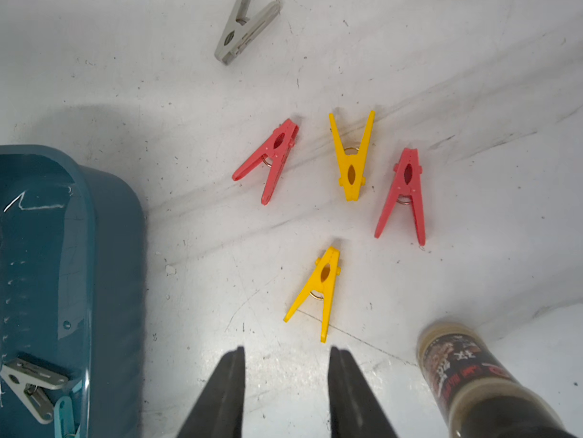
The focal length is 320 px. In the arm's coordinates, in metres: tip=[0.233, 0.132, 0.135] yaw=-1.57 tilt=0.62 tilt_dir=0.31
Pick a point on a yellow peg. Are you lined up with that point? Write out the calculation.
Yellow peg: pixel (318, 290)
Where the gripper would land, going straight down: (327, 293)
Offset right in the image ≈ -0.005 m
Offset up in the image ≈ 0.001 m
Image right, in the arm's axes = (cos(yaw), sin(yaw)) = (cos(-1.57), sin(-1.57)) = (0.001, -1.000)
Image up, in the arm's axes = (-sin(yaw), cos(yaw)) = (1.000, 0.001)
Move = offset right × image right + offset up × image up = -0.005 × (0.001, -1.000) + 0.001 × (1.000, 0.001) = (0.001, 0.005) m
Target = tip + move = (0.233, 0.132) + (0.001, 0.005) = (0.234, 0.137) m
Distance to move = √(0.001² + 0.005²) = 0.005 m
Lined up (within 0.02 m)? 0.005 < 0.02, so yes
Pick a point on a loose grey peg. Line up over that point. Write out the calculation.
Loose grey peg: pixel (243, 27)
Where the gripper would land, going straight down: (327, 293)
Offset right in the image ≈ -0.060 m
Offset up in the image ≈ 0.173 m
Image right, in the arm's axes = (cos(yaw), sin(yaw)) = (cos(-1.57), sin(-1.57)) = (0.001, -1.000)
Image up, in the arm's axes = (-sin(yaw), cos(yaw)) = (1.000, 0.001)
Move = offset right × image right + offset up × image up = -0.060 × (0.001, -1.000) + 0.173 × (1.000, 0.001) = (0.173, 0.060) m
Target = tip + move = (0.233, 0.132) + (0.173, 0.060) = (0.406, 0.192) m
Distance to move = √(0.173² + 0.060²) = 0.183 m
Lined up before moving (within 0.02 m)? 0.183 ≥ 0.02, so no
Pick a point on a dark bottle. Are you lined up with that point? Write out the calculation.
Dark bottle: pixel (480, 394)
Where the gripper would land, going straight down: (327, 293)
Offset right in the image ≈ 0.066 m
Offset up in the image ≈ -0.021 m
Image right, in the arm's axes = (cos(yaw), sin(yaw)) = (cos(-1.57), sin(-1.57)) = (0.001, -1.000)
Image up, in the arm's axes = (-sin(yaw), cos(yaw)) = (1.000, 0.001)
Move = offset right × image right + offset up × image up = 0.066 × (0.001, -1.000) + (-0.021) × (1.000, 0.001) = (-0.021, -0.066) m
Target = tip + move = (0.233, 0.132) + (-0.021, -0.066) = (0.212, 0.066) m
Distance to move = √((-0.021)² + (-0.066)²) = 0.069 m
Lined up (within 0.02 m)? 0.069 ≥ 0.02, so no
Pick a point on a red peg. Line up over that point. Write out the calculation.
Red peg: pixel (271, 161)
Where the gripper would land, going straight down: (327, 293)
Offset right in the image ≈ -0.040 m
Offset up in the image ≈ 0.081 m
Image right, in the arm's axes = (cos(yaw), sin(yaw)) = (cos(-1.57), sin(-1.57)) = (0.001, -1.000)
Image up, in the arm's axes = (-sin(yaw), cos(yaw)) = (1.000, 0.001)
Move = offset right × image right + offset up × image up = -0.040 × (0.001, -1.000) + 0.081 × (1.000, 0.001) = (0.081, 0.040) m
Target = tip + move = (0.233, 0.132) + (0.081, 0.040) = (0.314, 0.172) m
Distance to move = √(0.081² + 0.040²) = 0.090 m
Lined up before moving (within 0.02 m)? 0.090 ≥ 0.02, so no
